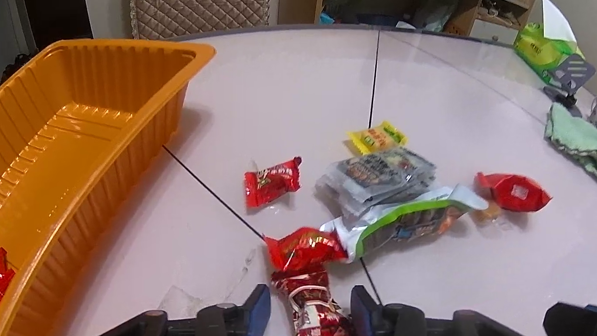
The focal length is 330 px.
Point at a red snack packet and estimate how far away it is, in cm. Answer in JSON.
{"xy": [266, 185], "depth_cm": 20.8}
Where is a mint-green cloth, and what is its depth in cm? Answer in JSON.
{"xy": [573, 136], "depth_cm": 30.7}
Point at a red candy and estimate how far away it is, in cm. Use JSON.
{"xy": [321, 325], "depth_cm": 14.2}
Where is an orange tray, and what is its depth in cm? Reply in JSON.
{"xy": [65, 138], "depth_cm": 23.4}
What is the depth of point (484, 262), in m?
0.210
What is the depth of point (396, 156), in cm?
22.8
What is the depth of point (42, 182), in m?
0.203
